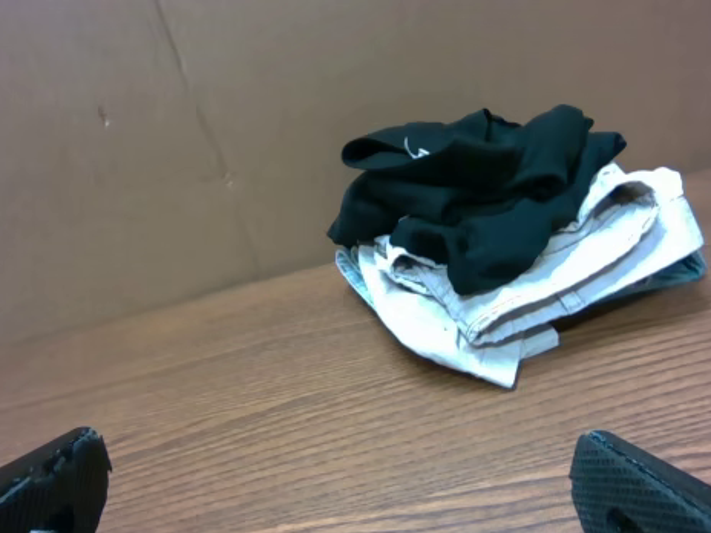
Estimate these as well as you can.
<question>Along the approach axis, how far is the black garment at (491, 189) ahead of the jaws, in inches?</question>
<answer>roughly 12.2 inches</answer>
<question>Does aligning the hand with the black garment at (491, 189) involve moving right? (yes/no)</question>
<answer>yes</answer>
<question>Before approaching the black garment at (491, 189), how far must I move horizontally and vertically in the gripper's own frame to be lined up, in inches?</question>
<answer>right 4.6 inches and down 1.2 inches</answer>
